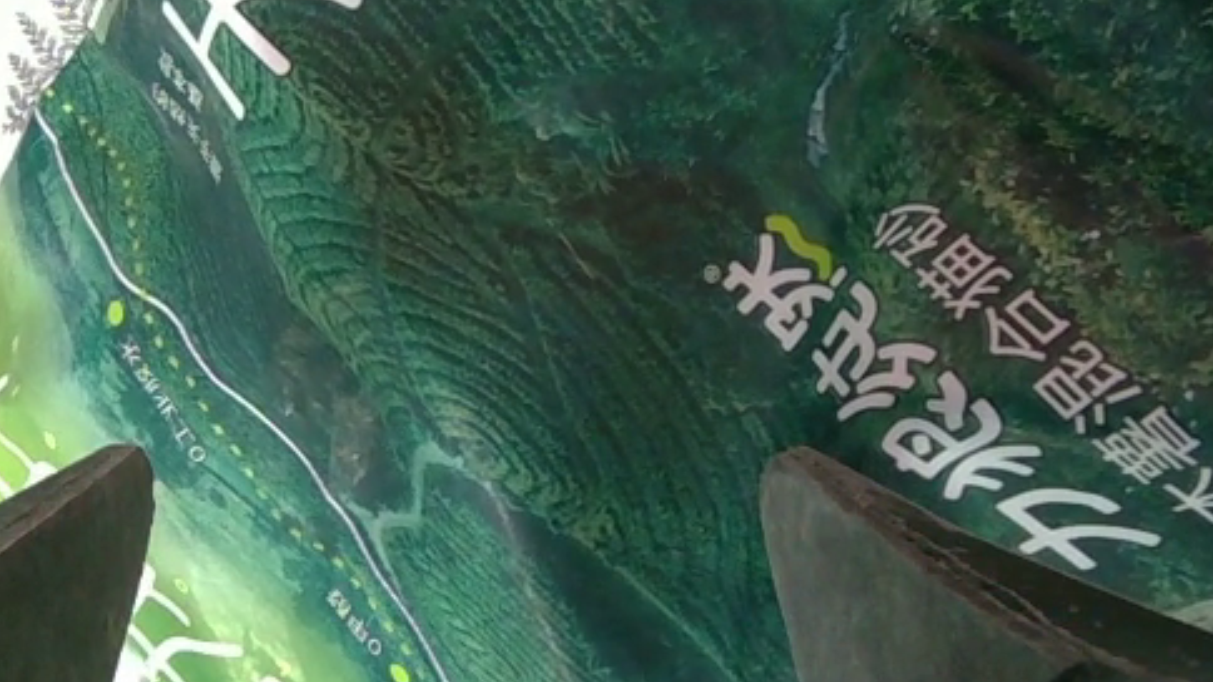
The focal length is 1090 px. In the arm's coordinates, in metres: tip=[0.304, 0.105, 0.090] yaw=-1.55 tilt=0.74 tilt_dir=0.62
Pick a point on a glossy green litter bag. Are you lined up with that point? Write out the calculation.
Glossy green litter bag: pixel (690, 106)
Where the gripper would land if lowered vertically: (520, 417)
Error right in the picture ≈ 0.017 m
Error up in the picture ≈ 0.046 m
Picture right, in the arm's axes = (cos(yaw), sin(yaw)) = (cos(-1.55), sin(-1.55)) = (0.021, -1.000)
Picture up, in the arm's axes = (-sin(yaw), cos(yaw)) = (1.000, 0.021)
Move = error right · picture right + error up · picture up = 0.017 · (0.021, -1.000) + 0.046 · (1.000, 0.021) = (0.046, -0.016) m
Goal = tip + move = (0.304, 0.105) + (0.046, -0.016) = (0.350, 0.089) m
Distance to move = √(0.046² + (-0.016)²) = 0.049 m
Lined up (within 0.02 m)? 0.049 ≥ 0.02, so no
